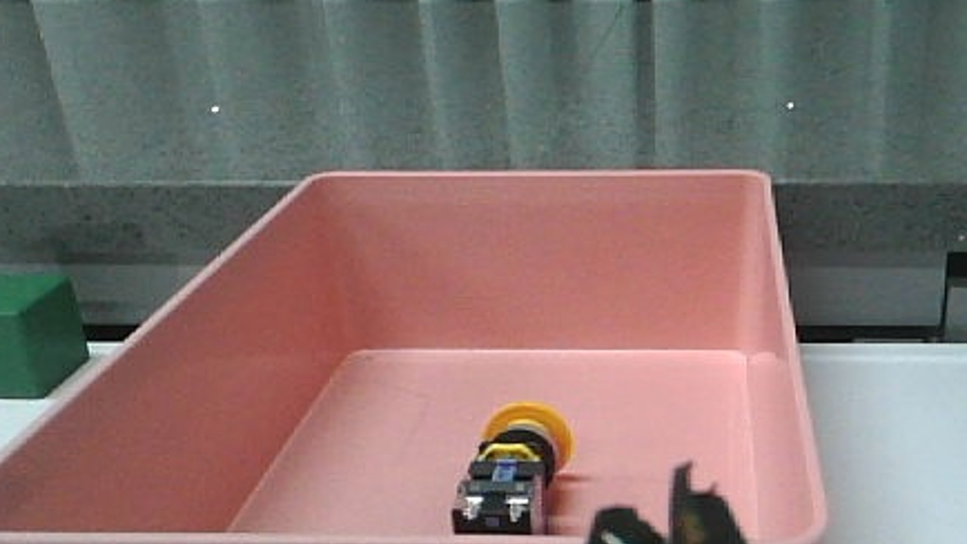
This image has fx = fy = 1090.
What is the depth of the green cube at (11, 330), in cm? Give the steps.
Physical size ≈ 6.6 cm
Opposite edges: (9, 274), (15, 397)
Apparent size = √((15 - 9)² + (397 - 274)²) = 123 px
Depth = focal length · physical size / apparent size = 1090 · 6.6 / 123 = 58.5 cm
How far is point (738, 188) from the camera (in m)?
0.562
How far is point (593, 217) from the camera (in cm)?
56.9
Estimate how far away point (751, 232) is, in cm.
56.2
